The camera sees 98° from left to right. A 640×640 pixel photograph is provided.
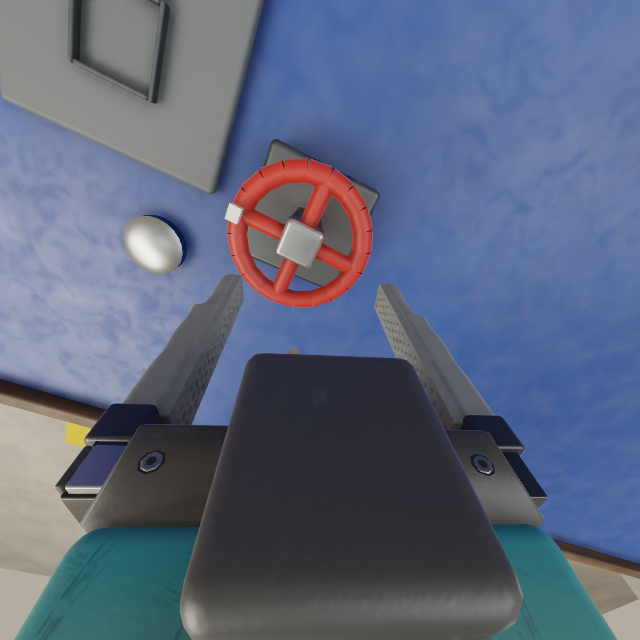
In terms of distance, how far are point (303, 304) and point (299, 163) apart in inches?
3.74

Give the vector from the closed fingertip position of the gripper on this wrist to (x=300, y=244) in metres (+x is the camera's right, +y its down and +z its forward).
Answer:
(-0.008, -0.034, 0.020)

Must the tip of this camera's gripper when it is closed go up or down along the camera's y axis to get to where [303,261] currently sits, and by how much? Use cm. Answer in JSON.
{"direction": "up", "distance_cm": 2.4}

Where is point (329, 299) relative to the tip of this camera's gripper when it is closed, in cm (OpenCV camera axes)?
(1.3, 0.1, 4.4)

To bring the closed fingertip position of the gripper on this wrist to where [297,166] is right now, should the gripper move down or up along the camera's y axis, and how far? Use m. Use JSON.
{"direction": "up", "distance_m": 0.078}

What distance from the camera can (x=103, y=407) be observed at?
449mm

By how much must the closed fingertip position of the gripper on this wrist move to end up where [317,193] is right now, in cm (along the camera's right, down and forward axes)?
(0.4, -6.5, 1.1)

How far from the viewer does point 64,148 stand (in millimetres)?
283

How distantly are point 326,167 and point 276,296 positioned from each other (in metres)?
0.094

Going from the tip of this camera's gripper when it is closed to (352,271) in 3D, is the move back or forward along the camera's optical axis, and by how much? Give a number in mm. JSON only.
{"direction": "forward", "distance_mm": 34}

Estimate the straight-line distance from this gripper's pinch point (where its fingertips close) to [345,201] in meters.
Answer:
0.065

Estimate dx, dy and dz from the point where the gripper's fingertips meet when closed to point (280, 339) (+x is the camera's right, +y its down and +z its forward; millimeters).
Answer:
(-50, 44, 220)

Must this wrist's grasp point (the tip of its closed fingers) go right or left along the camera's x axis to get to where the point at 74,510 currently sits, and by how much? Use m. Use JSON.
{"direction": "left", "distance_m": 0.047}

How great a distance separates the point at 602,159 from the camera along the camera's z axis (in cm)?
28.6

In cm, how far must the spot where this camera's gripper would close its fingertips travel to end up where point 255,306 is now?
21.2

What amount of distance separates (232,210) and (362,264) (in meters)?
0.094

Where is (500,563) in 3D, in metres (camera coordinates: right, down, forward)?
(0.017, 0.023, 0.026)

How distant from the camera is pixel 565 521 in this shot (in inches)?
23.56

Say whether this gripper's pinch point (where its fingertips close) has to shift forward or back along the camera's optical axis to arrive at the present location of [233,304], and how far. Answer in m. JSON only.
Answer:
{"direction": "back", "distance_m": 0.028}

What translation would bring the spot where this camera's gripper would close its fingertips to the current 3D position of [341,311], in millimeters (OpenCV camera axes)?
(34, 6, 200)
